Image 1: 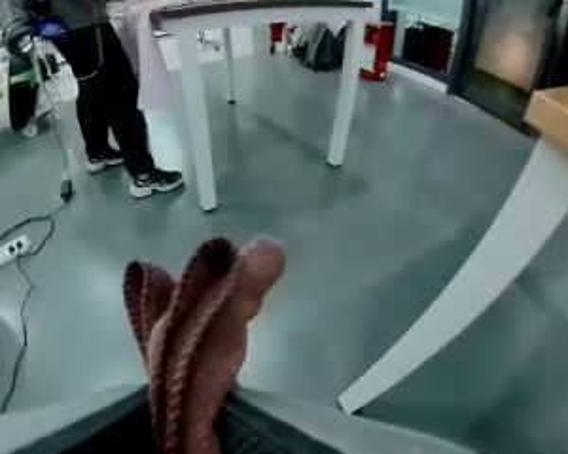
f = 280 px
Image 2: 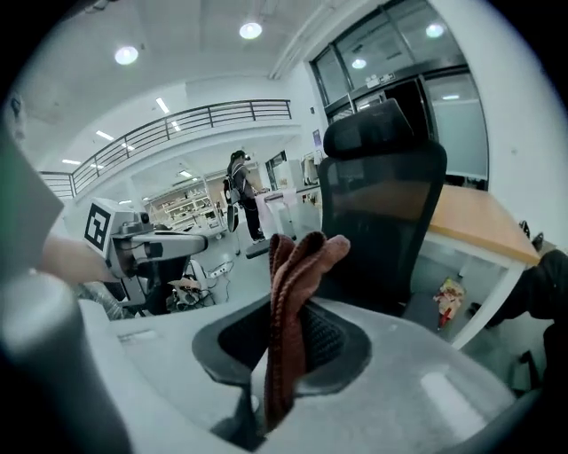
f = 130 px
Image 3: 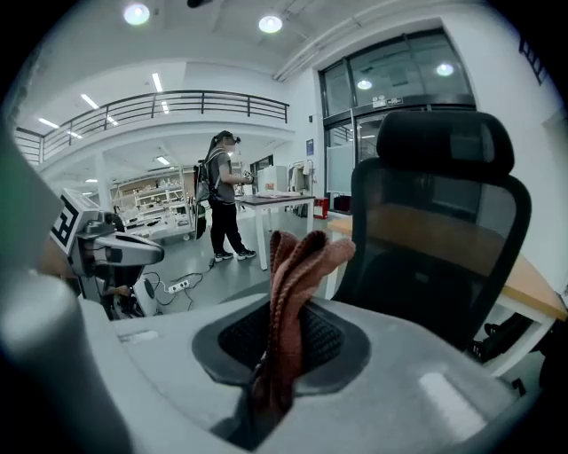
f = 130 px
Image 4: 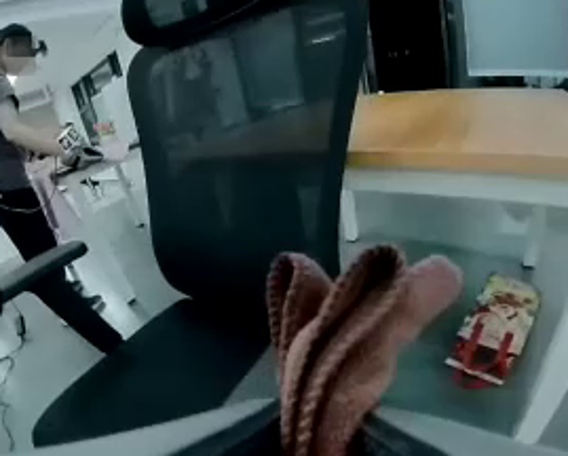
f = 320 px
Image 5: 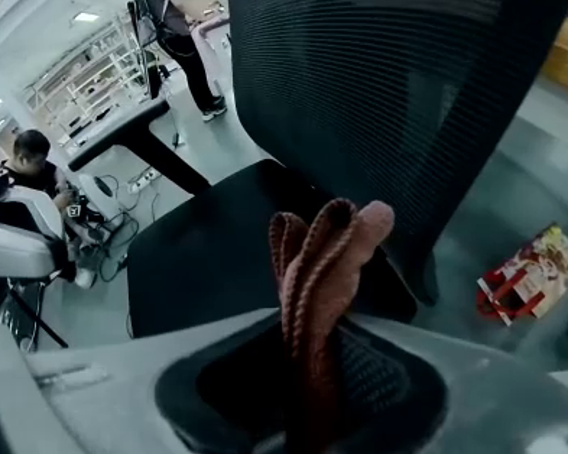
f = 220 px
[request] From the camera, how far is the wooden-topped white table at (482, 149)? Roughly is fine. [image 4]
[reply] 1ft
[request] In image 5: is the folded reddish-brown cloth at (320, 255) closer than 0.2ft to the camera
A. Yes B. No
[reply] B
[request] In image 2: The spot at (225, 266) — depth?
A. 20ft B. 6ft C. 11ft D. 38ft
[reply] B
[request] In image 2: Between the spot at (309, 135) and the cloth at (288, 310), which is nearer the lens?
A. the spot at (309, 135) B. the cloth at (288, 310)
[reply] B
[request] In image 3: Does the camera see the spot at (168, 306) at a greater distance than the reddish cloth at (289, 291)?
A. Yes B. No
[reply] A
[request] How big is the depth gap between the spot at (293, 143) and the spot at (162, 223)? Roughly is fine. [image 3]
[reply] 4ft
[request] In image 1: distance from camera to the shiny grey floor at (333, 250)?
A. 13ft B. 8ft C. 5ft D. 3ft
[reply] D
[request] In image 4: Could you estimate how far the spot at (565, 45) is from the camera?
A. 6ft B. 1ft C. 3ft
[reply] A
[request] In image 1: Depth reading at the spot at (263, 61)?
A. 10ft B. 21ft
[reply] A
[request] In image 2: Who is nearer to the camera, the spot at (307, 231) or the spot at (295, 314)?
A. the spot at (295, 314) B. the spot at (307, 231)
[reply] A
